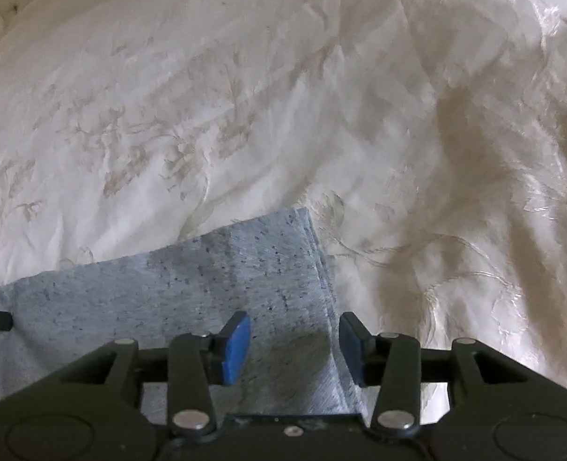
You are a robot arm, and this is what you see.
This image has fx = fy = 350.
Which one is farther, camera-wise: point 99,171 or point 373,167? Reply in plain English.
Point 99,171.
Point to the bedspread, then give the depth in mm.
332,91, 235 mm
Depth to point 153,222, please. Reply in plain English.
It's roughly 235 mm from the lens.
